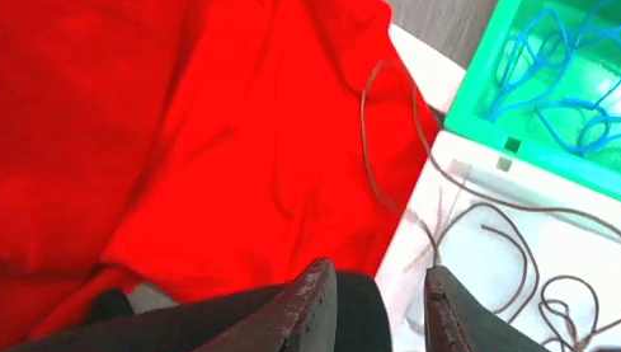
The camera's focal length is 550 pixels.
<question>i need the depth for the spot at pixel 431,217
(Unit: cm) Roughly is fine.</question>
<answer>27 cm.</answer>
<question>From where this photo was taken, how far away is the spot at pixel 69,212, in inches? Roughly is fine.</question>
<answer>14 in from the camera.</answer>
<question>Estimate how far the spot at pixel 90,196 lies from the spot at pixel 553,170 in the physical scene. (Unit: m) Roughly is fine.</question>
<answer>0.27 m or so.</answer>
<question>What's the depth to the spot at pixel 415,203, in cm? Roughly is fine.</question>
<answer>About 26 cm.</answer>
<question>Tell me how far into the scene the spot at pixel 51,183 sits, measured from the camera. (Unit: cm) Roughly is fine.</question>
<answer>Somewhere near 33 cm.</answer>
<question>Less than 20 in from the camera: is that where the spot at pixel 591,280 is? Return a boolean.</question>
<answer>True</answer>
